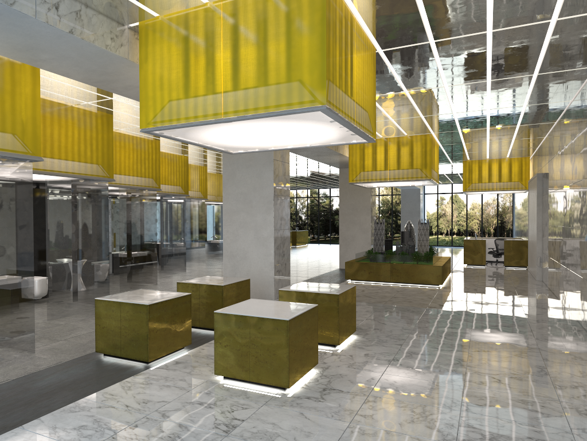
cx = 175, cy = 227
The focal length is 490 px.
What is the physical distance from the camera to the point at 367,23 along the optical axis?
8.11 metres

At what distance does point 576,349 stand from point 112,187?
14520mm

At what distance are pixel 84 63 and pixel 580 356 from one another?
1081 centimetres

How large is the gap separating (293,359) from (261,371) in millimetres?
526

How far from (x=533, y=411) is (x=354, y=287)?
457 centimetres

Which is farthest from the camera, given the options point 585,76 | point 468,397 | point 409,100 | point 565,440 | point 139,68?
point 409,100

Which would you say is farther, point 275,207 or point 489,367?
point 275,207

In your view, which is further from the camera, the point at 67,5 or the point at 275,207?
the point at 275,207

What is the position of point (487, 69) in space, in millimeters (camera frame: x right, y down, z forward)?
(6939, -3496, 10829)

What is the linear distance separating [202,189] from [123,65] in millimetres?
21083

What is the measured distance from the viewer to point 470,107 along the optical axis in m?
14.3

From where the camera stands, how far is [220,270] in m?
25.8

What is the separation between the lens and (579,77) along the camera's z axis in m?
11.3

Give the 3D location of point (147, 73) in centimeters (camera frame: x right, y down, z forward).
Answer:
(-43, -252, 801)

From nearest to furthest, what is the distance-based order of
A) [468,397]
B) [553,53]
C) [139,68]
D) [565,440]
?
1. [565,440]
2. [468,397]
3. [139,68]
4. [553,53]

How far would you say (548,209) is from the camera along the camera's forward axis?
733 inches

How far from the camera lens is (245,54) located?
7068 mm

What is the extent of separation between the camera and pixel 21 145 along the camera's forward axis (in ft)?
30.9

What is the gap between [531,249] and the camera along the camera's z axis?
23665mm

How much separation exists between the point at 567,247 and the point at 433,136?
6734 millimetres

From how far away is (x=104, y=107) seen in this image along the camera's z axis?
14.2 metres

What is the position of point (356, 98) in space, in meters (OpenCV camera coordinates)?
(2.98, -2.11, 7.97)

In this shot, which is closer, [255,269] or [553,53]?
[553,53]
